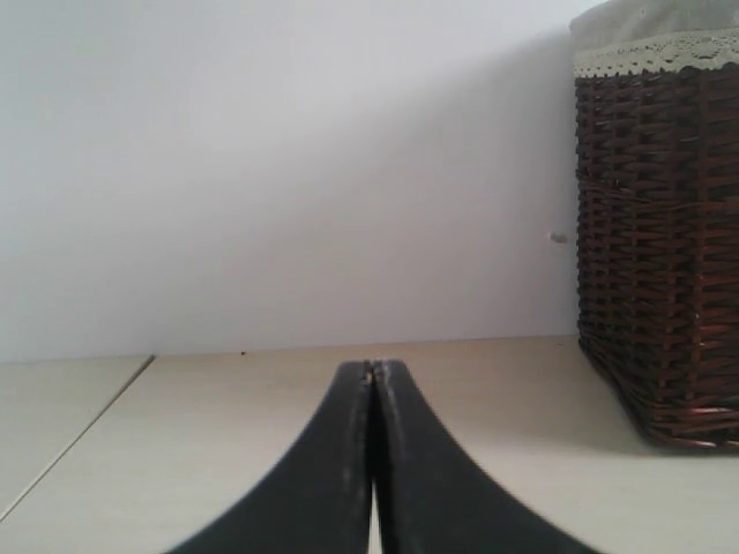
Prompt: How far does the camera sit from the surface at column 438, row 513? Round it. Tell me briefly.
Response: 7 centimeters or so.

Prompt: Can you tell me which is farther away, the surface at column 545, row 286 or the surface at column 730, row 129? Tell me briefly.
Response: The surface at column 545, row 286 sits farther back.

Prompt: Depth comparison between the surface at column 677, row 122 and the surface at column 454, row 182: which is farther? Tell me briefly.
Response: The surface at column 454, row 182 is the more distant one.

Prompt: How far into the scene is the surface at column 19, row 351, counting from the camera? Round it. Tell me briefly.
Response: I'd estimate 71 centimeters.

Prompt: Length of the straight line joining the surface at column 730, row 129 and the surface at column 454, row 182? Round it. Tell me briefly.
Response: Estimated: 29 centimeters.

